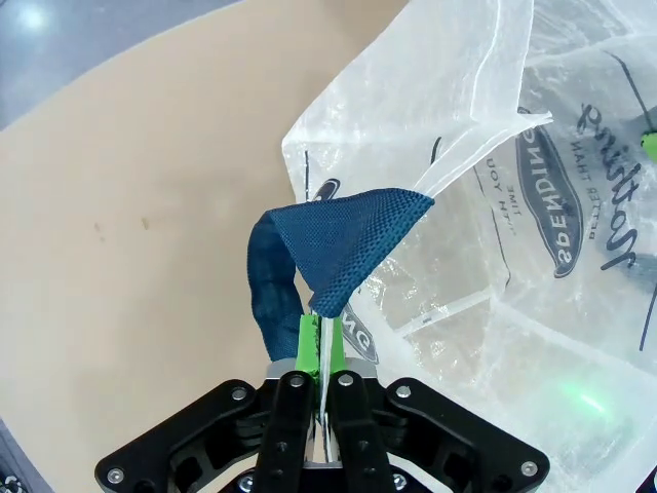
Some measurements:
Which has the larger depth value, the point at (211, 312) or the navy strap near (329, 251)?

The point at (211, 312).

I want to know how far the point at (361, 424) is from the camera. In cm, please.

9.0 cm.

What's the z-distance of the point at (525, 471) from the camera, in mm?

72 mm.

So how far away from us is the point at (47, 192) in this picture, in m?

0.322 m.

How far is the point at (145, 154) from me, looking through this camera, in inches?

13.3 in.

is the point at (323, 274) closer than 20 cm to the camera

Yes.

